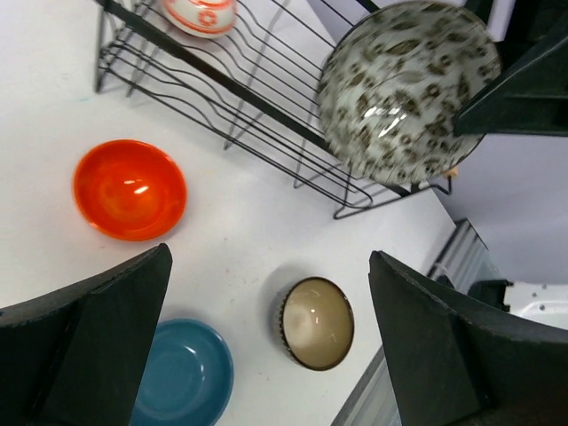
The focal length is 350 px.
In the displayed image, does the blue bowl at pixel (186, 385) lie down or up relative to the orange-and-white bowl at pixel (204, 18)? Answer: down
Is the orange-and-white bowl at pixel (204, 18) on the left-hand side of the gripper? (Y/N) Answer: Y
Getting the patterned bowl at pixel (411, 64) to the orange-and-white bowl at pixel (204, 18) means moving it which way on screen, right or left? Answer: left
